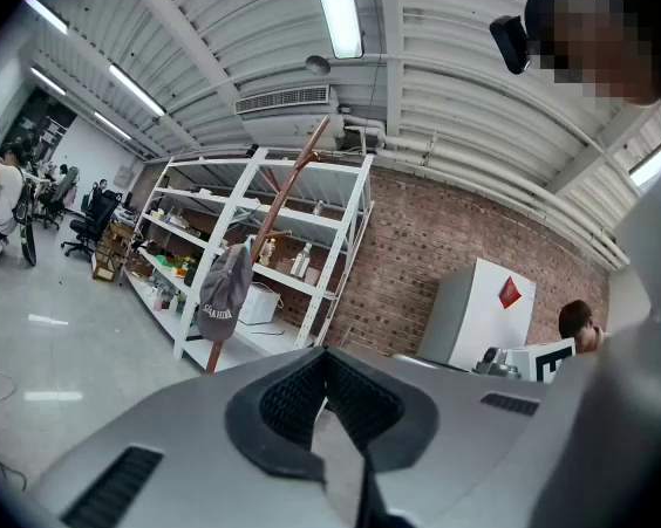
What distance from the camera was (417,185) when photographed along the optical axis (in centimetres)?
167.2

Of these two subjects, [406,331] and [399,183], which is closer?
[406,331]

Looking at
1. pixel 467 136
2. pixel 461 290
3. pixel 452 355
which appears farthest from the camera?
pixel 467 136

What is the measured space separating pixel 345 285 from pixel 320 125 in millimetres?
1253

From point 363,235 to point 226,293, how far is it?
141.4cm

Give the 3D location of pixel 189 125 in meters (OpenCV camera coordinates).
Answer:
(-2.607, -2.599, 2.212)

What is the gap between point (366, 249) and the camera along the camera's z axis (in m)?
1.63

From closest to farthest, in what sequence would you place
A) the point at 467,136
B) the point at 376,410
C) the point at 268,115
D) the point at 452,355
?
the point at 376,410, the point at 452,355, the point at 467,136, the point at 268,115

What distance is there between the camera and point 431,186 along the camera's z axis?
1643 mm

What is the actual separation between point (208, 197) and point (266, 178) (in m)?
0.60

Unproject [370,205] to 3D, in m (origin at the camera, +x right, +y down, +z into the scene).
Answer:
(0.386, -0.556, 1.617)

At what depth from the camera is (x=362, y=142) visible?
152.5 cm

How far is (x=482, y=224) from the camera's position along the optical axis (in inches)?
57.88

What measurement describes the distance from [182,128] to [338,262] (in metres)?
3.96

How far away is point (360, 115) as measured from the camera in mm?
1572

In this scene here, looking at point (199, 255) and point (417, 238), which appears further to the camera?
point (199, 255)

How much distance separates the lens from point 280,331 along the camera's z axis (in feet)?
4.16

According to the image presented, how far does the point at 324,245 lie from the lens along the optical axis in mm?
1663

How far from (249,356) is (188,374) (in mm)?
540

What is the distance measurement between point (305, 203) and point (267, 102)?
120.0 centimetres

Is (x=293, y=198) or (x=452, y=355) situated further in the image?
(x=293, y=198)

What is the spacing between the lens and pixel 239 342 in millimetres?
1561

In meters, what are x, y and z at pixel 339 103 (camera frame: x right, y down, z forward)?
(0.112, -1.702, 1.490)
